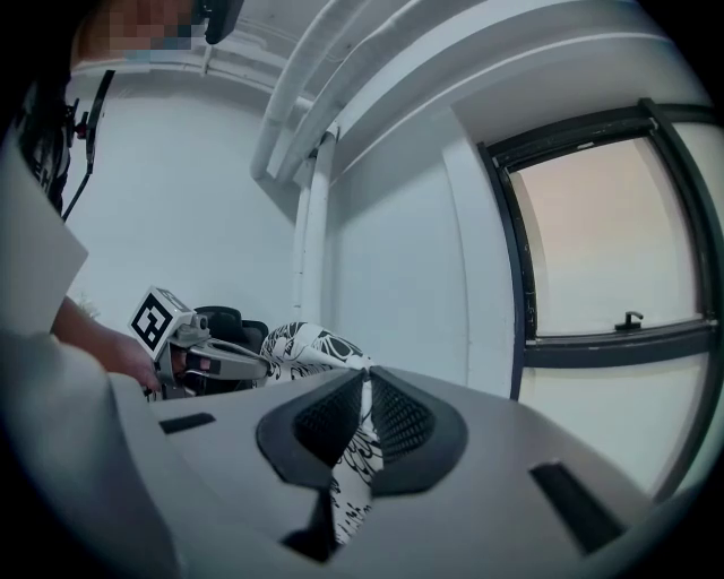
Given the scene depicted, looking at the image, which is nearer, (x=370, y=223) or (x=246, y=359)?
(x=246, y=359)

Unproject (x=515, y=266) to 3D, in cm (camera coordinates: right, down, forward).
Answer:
(52.6, -7.4, 49.0)

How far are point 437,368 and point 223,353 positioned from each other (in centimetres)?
50.5

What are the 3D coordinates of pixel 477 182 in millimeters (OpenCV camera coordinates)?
(305, -286, 376)

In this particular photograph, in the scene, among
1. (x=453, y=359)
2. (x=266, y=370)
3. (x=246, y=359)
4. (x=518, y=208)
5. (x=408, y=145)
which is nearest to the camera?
(x=246, y=359)

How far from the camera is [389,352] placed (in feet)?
1.972

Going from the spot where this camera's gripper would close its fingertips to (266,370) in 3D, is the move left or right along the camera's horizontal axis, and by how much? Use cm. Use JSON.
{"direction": "left", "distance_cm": 13.0}

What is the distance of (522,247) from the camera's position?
1.607 ft

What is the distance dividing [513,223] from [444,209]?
312mm

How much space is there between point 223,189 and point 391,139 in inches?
41.33

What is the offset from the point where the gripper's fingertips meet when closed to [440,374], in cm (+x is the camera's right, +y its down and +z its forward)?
(22.3, 20.3, 33.6)

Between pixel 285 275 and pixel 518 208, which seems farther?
pixel 285 275

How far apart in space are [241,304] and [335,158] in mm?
1063

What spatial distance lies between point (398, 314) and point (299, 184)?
1203 millimetres

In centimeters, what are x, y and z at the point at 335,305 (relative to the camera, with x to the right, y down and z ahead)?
(-16.7, 10.2, 91.2)

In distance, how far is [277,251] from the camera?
1054 mm

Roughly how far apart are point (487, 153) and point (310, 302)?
1.002 meters

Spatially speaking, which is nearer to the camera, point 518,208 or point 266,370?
point 266,370

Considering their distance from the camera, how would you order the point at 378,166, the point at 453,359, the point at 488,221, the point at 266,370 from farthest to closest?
the point at 378,166 → the point at 453,359 → the point at 488,221 → the point at 266,370

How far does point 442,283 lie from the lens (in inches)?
18.40

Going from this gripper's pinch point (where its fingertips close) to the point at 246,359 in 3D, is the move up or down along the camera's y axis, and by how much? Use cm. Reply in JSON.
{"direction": "down", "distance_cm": 3.7}

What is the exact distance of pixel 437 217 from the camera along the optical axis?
48.7cm

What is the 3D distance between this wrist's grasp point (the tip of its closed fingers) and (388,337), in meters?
0.529

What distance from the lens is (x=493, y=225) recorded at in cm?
35.1

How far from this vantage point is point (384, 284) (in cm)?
64.9

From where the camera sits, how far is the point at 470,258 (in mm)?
399

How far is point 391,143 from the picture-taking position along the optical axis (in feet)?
2.148
